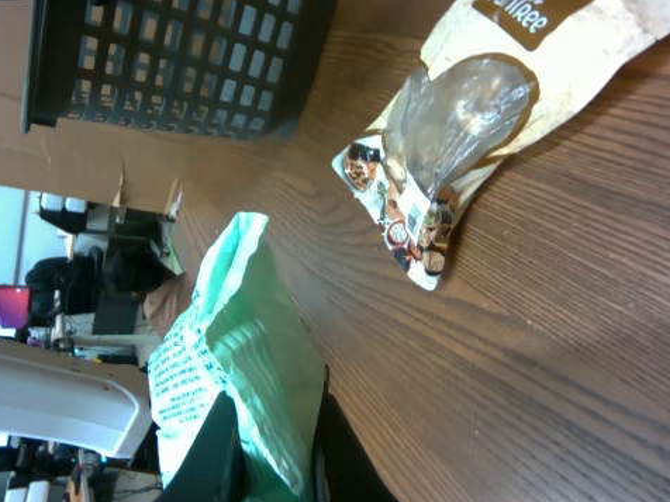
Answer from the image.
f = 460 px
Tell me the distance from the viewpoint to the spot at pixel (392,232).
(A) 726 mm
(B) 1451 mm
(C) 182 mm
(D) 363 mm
(D) 363 mm
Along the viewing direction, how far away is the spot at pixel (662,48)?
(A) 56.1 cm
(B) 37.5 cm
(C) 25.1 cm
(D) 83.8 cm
(C) 25.1 cm
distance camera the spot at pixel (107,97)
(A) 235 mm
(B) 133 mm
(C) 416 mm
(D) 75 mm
(C) 416 mm
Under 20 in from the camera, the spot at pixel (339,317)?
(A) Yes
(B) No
(A) Yes
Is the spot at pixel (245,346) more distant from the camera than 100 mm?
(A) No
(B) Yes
(A) No
